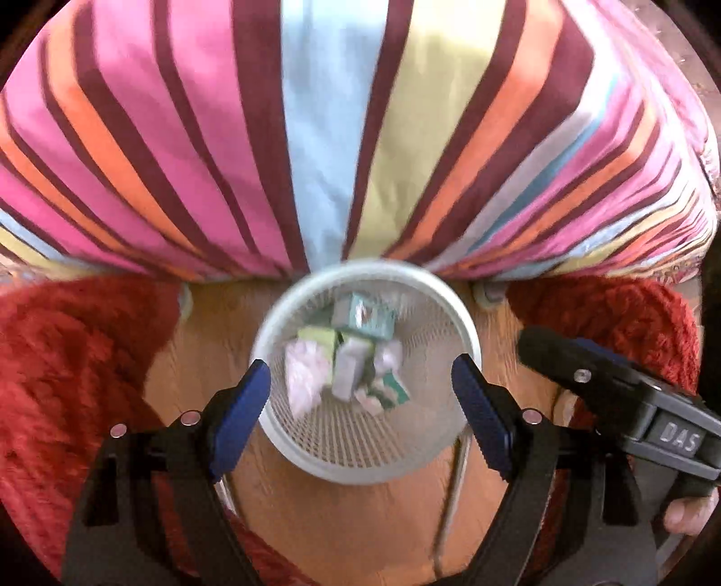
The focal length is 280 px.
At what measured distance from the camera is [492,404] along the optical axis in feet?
0.248

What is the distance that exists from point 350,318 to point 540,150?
0.994 feet

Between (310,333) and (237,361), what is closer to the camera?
(310,333)

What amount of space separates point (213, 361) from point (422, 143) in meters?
0.487

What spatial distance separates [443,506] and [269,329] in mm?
624

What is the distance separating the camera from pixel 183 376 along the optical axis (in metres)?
0.429

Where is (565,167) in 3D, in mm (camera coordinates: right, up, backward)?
(110, 68, -106)

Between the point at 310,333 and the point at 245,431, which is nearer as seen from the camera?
the point at 245,431

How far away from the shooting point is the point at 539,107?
0.074m

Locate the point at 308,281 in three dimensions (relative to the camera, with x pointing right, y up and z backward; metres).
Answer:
(-0.048, 0.011, -0.253)

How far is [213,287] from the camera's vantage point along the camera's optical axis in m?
0.452

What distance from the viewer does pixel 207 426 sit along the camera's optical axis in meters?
0.066

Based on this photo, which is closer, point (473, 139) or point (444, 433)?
point (473, 139)

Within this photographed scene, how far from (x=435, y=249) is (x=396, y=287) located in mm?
114

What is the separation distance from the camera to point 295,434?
0.894ft

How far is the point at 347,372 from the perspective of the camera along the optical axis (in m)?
0.391

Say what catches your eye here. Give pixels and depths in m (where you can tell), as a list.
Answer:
- pink-white wrapper (304,372): 0.325 m
- striped bed cover (343,135): 0.096 m
- green box (316,338)
- white mesh wastebasket (311,455)
- teal box (367,316): 0.383 m

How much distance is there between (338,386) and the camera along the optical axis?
1.322 ft
